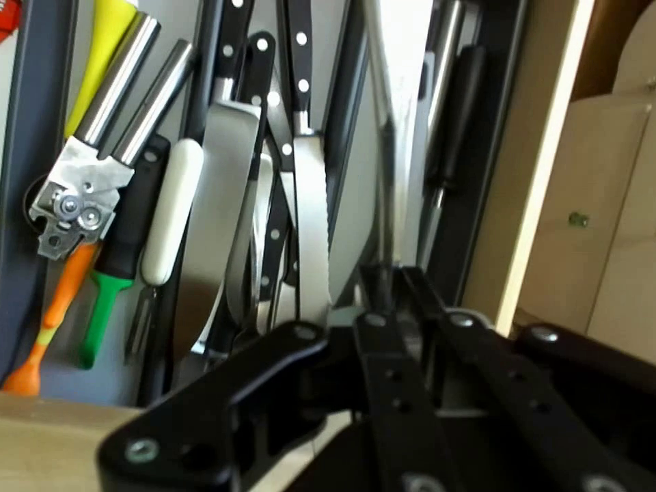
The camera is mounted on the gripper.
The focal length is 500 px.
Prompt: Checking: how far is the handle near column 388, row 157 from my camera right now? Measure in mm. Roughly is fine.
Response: 161 mm

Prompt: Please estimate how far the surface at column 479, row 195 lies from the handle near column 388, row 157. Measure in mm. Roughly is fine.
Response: 256 mm

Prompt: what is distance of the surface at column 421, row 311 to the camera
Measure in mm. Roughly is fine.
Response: 139 mm

